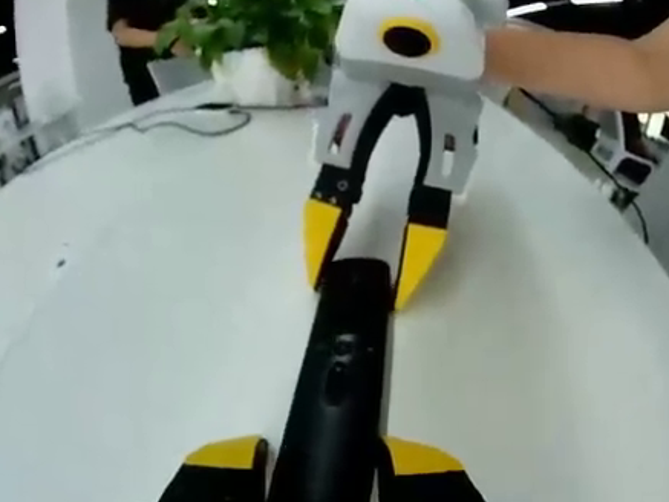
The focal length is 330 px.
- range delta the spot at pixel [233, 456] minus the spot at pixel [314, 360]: -5.8 cm
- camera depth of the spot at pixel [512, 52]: 19.8 cm
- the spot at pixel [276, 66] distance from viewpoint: 53.2 cm
